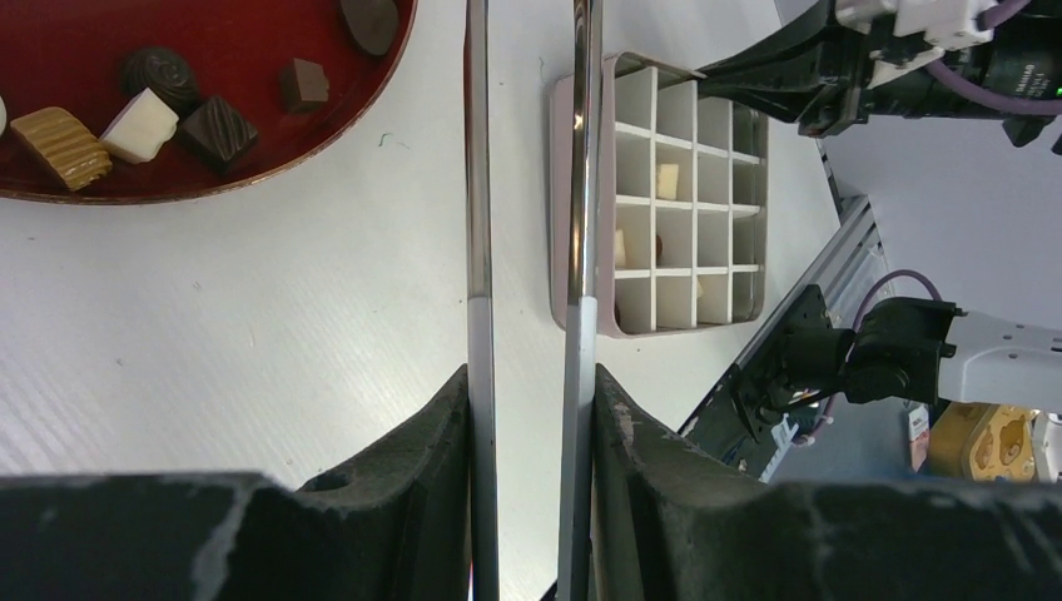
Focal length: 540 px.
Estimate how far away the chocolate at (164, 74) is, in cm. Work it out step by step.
True size: about 2.1 cm
Endpoints: (156, 95), (174, 51)
Apparent size = sqrt((174 - 156)^2 + (95 - 51)^2) = 48 px
Depth = focal length * true size / apparent size = 540 * 2.1 / 48 = 23.6 cm
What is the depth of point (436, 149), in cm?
32.6
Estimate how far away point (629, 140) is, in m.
0.366
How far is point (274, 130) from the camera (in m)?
0.266
